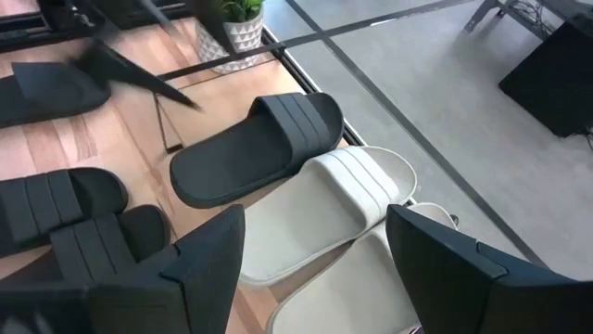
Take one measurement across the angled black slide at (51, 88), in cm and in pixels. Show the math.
Real size ≈ 9.9 cm
Opposite edges: (47, 62), (56, 118)
Size in pixels = sqrt((56 - 47)^2 + (118 - 62)^2) = 57 px
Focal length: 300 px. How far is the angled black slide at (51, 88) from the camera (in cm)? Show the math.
Depth = focal length * real size / size in pixels = 300 * 9.9 / 57 = 52.1 cm
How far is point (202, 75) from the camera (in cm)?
64.0
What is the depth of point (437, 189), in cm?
168.5
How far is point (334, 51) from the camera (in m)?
2.170
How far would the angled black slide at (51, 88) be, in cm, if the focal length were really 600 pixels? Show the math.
Depth = focal length * real size / size in pixels = 600 * 9.9 / 57 = 104.2 cm
